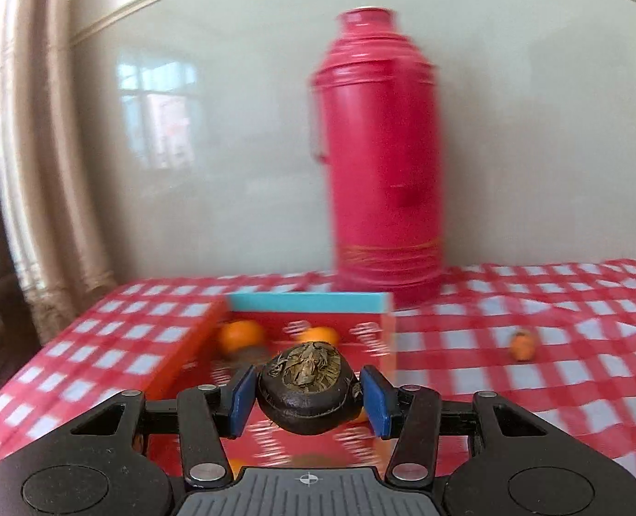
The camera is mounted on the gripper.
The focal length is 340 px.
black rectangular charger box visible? Nope.
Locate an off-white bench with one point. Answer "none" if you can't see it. none
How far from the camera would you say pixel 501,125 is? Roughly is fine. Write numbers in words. Forty-three centimetres.
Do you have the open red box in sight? Yep.
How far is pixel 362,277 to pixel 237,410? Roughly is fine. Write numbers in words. Thirty-one centimetres.
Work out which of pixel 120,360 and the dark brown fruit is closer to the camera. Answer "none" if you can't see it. The dark brown fruit.
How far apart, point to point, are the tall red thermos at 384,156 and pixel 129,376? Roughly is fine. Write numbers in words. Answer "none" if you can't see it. Thirty-five centimetres.
